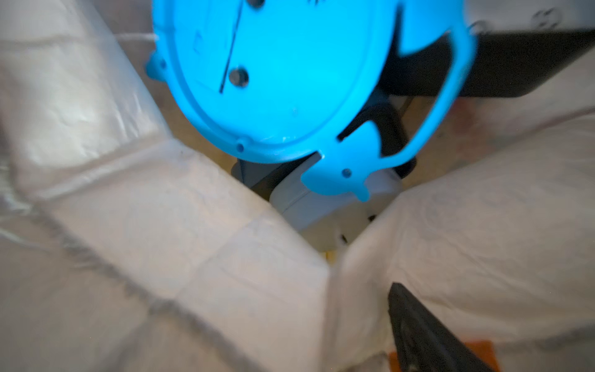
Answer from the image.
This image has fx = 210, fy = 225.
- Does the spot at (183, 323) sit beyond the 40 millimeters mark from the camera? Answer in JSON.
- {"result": true}
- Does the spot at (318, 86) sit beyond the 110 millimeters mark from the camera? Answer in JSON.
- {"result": false}
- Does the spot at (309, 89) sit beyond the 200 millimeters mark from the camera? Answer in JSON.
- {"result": false}
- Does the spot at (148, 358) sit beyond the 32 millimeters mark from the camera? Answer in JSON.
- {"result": true}
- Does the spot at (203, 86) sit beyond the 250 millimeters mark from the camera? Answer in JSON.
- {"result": false}
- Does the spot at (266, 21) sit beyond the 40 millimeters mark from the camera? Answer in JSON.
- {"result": true}
